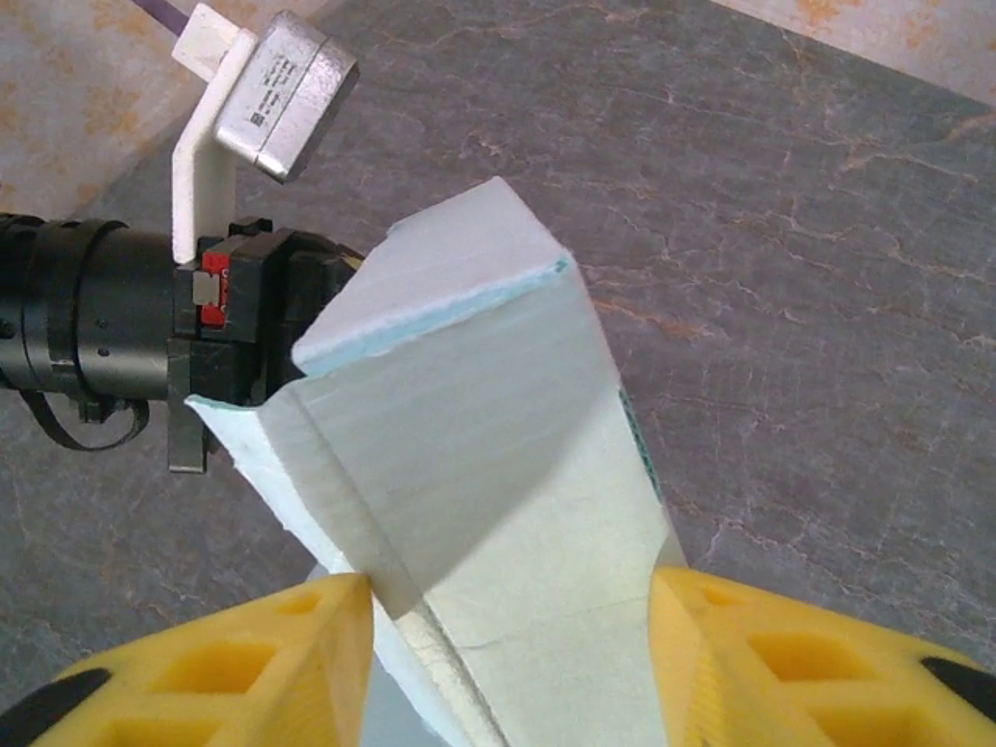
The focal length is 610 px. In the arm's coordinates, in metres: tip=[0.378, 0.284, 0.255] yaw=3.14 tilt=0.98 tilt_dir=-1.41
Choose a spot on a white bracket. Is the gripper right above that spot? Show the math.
White bracket: pixel (204, 168)
Spot straight below the gripper: (506, 597)
Gap right in the image ≈ -0.091 m
Gap up in the image ≈ 0.122 m
Image right, in the arm's axes = (cos(yaw), sin(yaw)) = (cos(3.14), sin(3.14)) = (-1.000, 0.002)
Image up, in the arm's axes = (-sin(yaw), cos(yaw)) = (-0.002, -1.000)
Move = gap right · image right + gap up · image up = -0.091 · (-1.000, 0.002) + 0.122 · (-0.002, -1.000) = (0.091, -0.122) m
Target = tip + move = (0.378, 0.284) + (0.091, -0.122) = (0.469, 0.162) m
Length of the move = √(0.091² + (-0.122)²) = 0.152 m
Lined up (within 0.02 m)? 0.152 ≥ 0.02, so no
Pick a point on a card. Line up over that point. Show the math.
Card: pixel (514, 467)
Spot straight below the gripper: (506, 597)
Gap right in the image ≈ 0.005 m
Gap up in the image ≈ 0.014 m
Image right, in the arm's axes = (cos(yaw), sin(yaw)) = (cos(3.14), sin(3.14)) = (-1.000, 0.002)
Image up, in the arm's axes = (-sin(yaw), cos(yaw)) = (-0.002, -1.000)
Move = gap right · image right + gap up · image up = 0.005 · (-1.000, 0.002) + 0.014 · (-0.002, -1.000) = (-0.005, -0.014) m
Target = tip + move = (0.378, 0.284) + (-0.005, -0.014) = (0.373, 0.270) m
Length of the move = √((-0.005)² + (-0.014)²) = 0.015 m
Lined up to begin with (within 0.02 m)? 0.015 < 0.02, so yes
